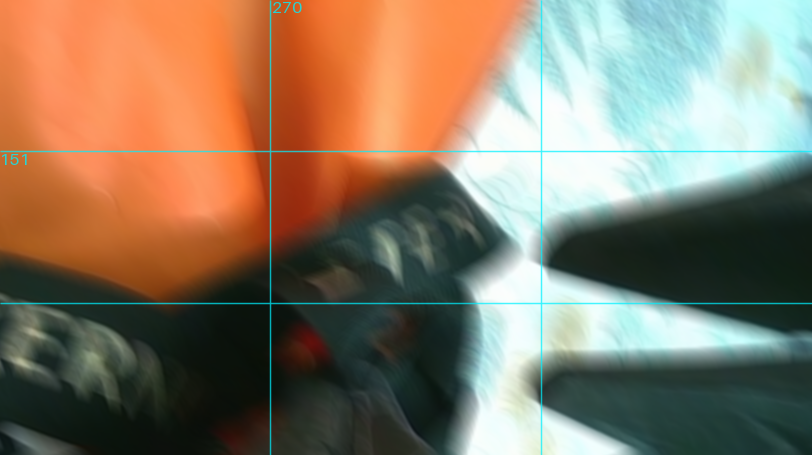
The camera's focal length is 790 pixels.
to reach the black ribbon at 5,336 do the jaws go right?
No.

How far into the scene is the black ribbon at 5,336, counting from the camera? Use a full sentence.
Along the camera's viewing axis, the black ribbon at 5,336 is 0.11 m out.

